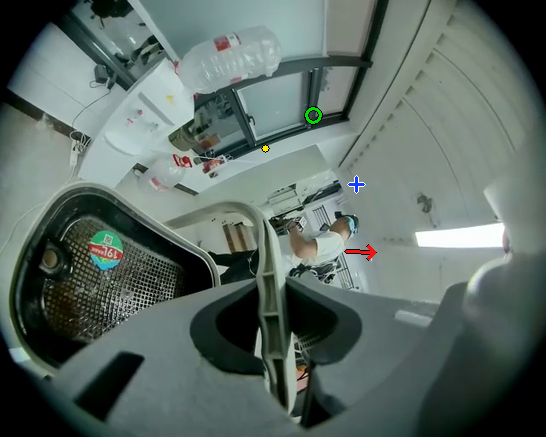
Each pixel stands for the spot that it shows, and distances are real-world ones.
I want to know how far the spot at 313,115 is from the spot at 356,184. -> Measured in 3D, the distance from the spot at 313,115 to the spot at 356,184 is 2.02 m.
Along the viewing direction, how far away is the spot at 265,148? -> The distance from the camera to the spot at 265,148 is 1.68 m.
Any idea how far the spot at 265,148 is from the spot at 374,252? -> A string stretched from the spot at 265,148 to the spot at 374,252 would measure 3.04 m.
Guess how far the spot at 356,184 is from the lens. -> Seen from the camera, the spot at 356,184 lies at a depth of 2.70 m.
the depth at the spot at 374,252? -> The range from the camera to the spot at 374,252 is 2.40 m.
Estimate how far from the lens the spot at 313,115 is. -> From the lens, the spot at 313,115 is about 1.41 m away.
